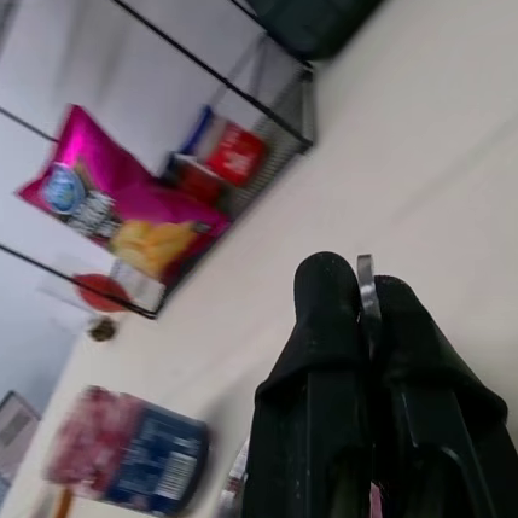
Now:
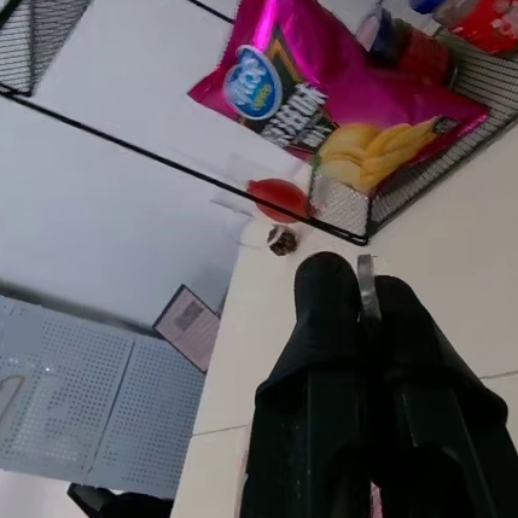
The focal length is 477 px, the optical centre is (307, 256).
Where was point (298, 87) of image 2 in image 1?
[91, 192]
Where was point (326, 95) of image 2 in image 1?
[115, 200]
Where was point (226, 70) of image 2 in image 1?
[42, 177]
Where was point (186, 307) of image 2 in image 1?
[12, 417]
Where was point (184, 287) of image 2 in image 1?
[11, 394]
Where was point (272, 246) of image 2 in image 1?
[90, 333]
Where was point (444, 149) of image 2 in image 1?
[208, 246]
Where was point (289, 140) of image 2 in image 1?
[89, 231]
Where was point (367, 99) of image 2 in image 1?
[144, 205]
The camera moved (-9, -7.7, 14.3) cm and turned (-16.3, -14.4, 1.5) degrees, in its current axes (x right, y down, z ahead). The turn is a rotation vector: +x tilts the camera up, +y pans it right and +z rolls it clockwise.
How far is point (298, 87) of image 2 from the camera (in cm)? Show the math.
Same point in image 1: (91, 192)
Lens distortion: small
Without the rotation = (91, 192) rotated by (16.3, 14.4, -1.5) degrees = (210, 59)
Disparity in x = 210 - 298 = -88 px
Pixels from centre = 210 - 307 = -97 px
Depth = (focal length * move right - pixels from centre * move ahead) / disparity = (477 * (-9) - (-97) * 14.3) / (-88) = (-4293 - (-1387.1)) / (-88) = -2905.9 / (-88) = 33.0 cm
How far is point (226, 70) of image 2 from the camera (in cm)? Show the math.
Same point in image 1: (42, 177)
Lens distortion: small
Without the rotation = (42, 177) rotated by (16.3, 14.4, -1.5) degrees = (164, 48)
Disparity in x = 164 - 226 = -62 px
Pixels from centre = 164 - 307 = -143 px
Depth = (focal length * move right - pixels from centre * move ahead) / disparity = (477 * (-9) - (-143) * 14.3) / (-62) = (-4293 - (-2044.9)) / (-62) = -2248.1 / (-62) = 36.3 cm
